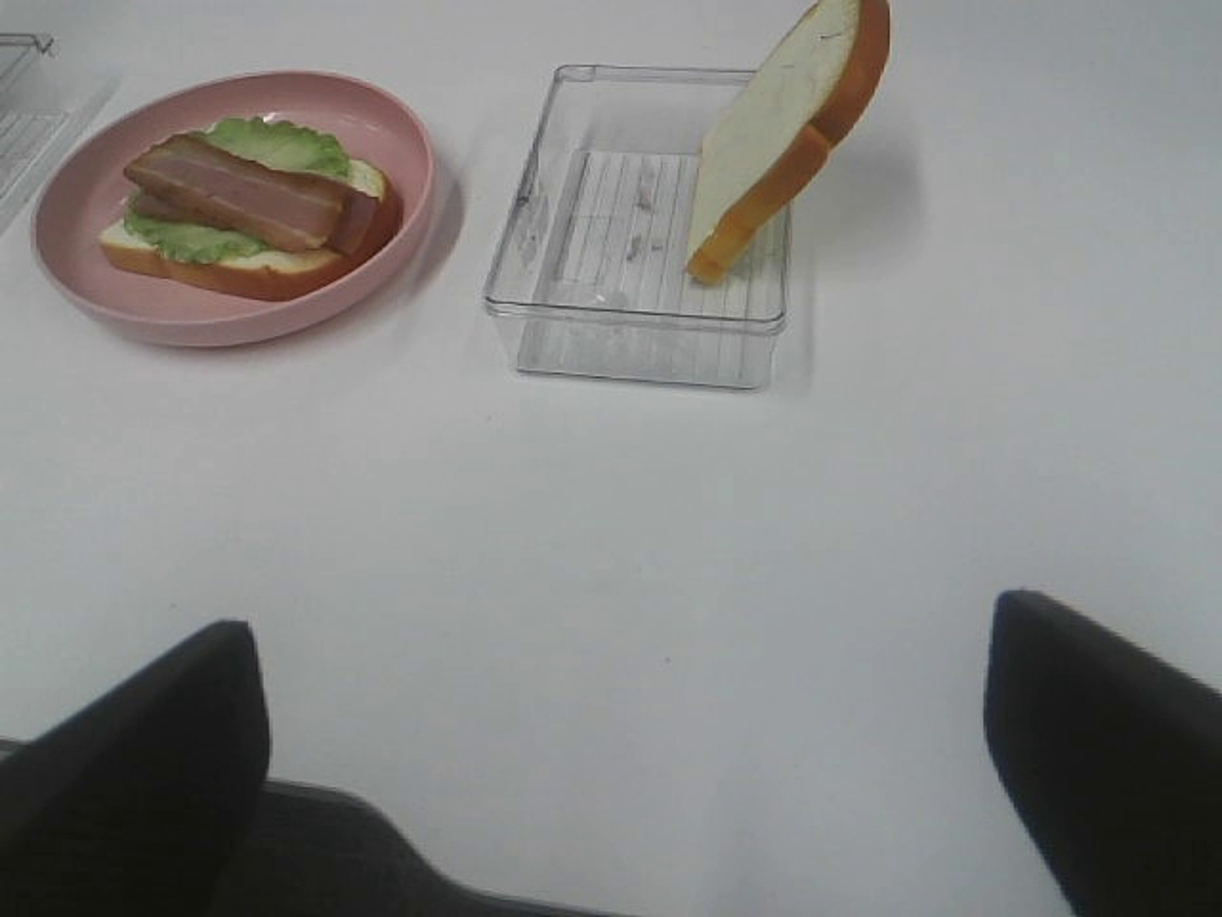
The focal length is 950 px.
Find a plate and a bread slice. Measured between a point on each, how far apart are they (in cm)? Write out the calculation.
Plate: pixel (155, 310), depth ≈ 47.9 cm
Bread slice: pixel (808, 94), depth ≈ 41.3 cm
Gap across the image ≈ 32.3 cm
Depth gap = 47.9 - 41.3 = 6.6 cm
Straight-line distance = √(gap across the image² + depth gap²) = √(32.3² + 6.6²) = 33.0 cm
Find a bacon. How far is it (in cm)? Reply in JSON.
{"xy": [298, 211], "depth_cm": 47.0}
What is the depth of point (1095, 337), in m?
0.444
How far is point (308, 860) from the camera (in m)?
0.321
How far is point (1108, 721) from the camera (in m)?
0.095
